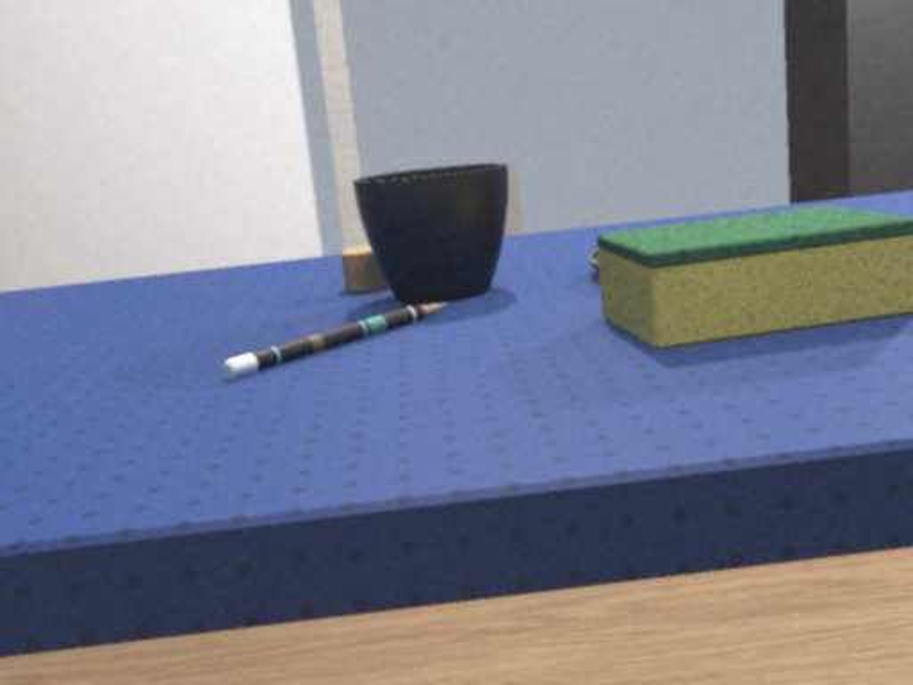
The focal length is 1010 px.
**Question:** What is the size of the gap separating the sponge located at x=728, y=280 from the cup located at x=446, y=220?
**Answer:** 84 mm

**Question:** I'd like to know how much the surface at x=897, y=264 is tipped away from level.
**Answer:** 90 deg

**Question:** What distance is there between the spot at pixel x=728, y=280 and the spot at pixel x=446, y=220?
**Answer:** 161 mm

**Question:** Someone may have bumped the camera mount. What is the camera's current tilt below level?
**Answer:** 13 deg

